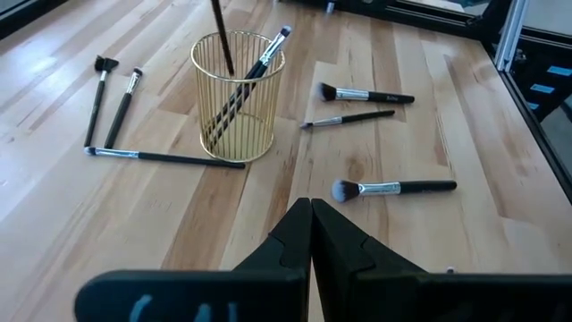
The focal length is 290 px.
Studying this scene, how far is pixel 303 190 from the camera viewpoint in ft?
0.93

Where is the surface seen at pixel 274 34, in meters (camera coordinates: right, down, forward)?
(-0.022, -0.210, 0.469)

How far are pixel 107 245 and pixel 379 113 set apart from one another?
323 millimetres

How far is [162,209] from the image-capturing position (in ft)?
0.82

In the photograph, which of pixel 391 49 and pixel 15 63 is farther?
pixel 391 49

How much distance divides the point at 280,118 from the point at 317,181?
96 millimetres

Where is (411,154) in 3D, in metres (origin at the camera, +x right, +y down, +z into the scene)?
(0.144, -0.011, 0.337)

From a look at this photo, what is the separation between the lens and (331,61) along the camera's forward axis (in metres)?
0.44

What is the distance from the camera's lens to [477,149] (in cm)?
35.9

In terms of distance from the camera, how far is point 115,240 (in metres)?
0.23

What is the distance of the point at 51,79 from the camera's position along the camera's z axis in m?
0.33

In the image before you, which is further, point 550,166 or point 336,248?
point 550,166

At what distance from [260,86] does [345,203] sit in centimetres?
13.6

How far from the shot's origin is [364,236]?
0.07m

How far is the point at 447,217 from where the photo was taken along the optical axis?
28.7 cm

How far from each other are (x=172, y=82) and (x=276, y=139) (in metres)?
0.15

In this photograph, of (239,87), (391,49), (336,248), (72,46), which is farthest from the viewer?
(391,49)

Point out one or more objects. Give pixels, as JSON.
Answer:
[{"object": "thin dark brush", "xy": [223, 38]}, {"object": "gold wire cup", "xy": [237, 103]}]
